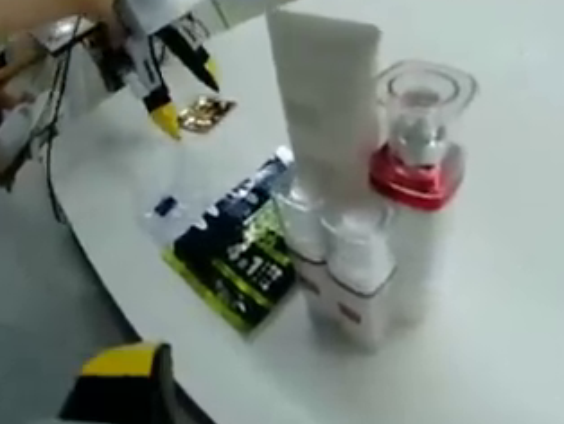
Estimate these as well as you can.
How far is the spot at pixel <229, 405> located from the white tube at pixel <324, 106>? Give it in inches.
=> Estimated: 7.6in.
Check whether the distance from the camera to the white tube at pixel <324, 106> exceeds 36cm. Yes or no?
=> no
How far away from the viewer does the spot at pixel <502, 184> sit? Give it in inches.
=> I'd estimate 11.5in.
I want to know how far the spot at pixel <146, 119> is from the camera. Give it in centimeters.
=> Looks like 48.1cm.
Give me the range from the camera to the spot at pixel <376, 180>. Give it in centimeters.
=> It's roughly 15.8cm from the lens.
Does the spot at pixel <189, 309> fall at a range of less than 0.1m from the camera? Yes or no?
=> no
